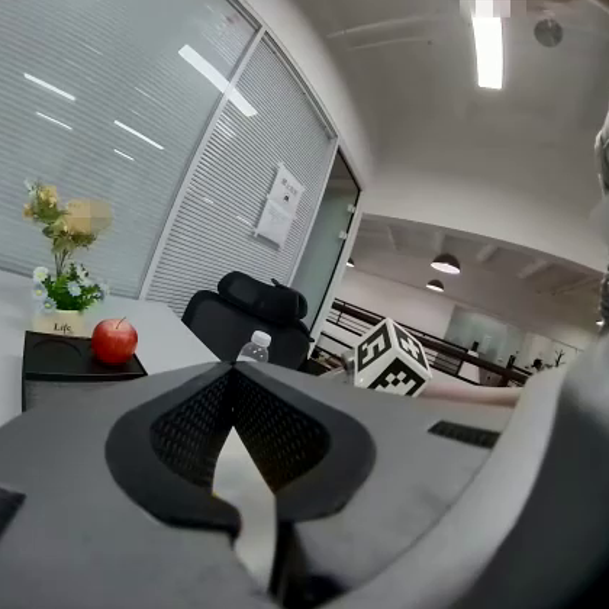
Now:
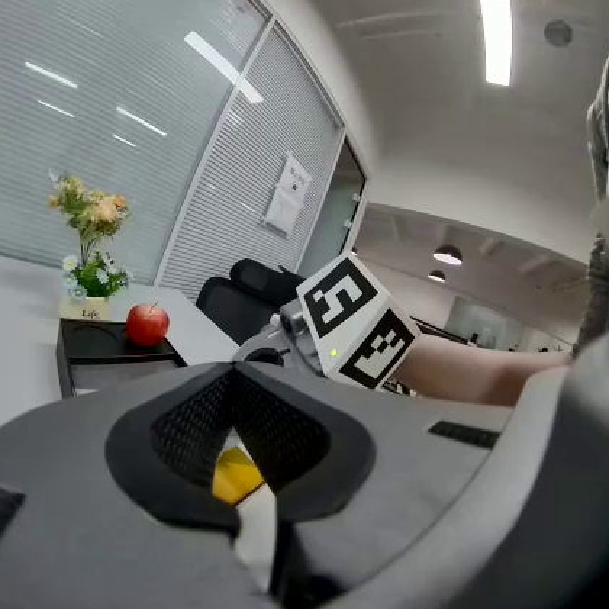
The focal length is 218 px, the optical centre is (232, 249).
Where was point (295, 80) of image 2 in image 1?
[286, 91]
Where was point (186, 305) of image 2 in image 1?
[170, 319]
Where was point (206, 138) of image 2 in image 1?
[194, 149]
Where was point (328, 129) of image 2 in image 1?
[320, 140]
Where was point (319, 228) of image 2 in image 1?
[313, 240]
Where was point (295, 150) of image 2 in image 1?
[286, 160]
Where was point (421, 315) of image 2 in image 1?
[421, 326]
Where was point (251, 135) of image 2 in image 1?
[241, 146]
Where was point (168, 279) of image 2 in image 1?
[154, 292]
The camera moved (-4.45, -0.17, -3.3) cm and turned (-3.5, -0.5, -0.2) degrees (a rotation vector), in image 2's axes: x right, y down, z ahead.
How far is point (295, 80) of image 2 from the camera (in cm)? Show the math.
Match in image 1: (286, 91)
Lens distortion: too large to triangulate
Estimated depth ≈ 120.2 cm
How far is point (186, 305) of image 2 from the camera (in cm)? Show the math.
Match in image 1: (170, 319)
Lens distortion: small
Without the rotation = (170, 319) rotated by (3.5, 0.5, 0.2) degrees = (173, 304)
Shift in x = 173 − 186 = -13 px
Pixels from centre = 173 − 232 = -59 px
Depth = (focal length × move right − pixels from centre × move ahead) ÷ shift = (218 × (-4.45) − (-59) × (-3.3)) ÷ (-13) = (-970.1 − 194.7) ÷ (-13) = -1164.8 ÷ (-13) = 89.6 cm
